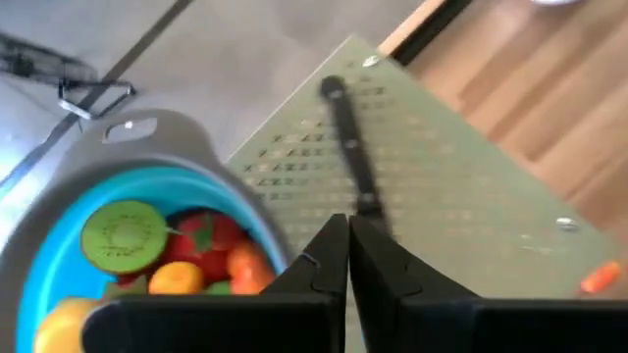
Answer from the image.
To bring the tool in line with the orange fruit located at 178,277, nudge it left.
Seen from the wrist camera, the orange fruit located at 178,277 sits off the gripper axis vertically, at 6.7 centimeters down.
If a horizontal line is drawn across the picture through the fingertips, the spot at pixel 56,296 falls below it.
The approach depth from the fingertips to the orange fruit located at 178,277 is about 6.4 centimeters.
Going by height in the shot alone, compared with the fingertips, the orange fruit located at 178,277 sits lower.
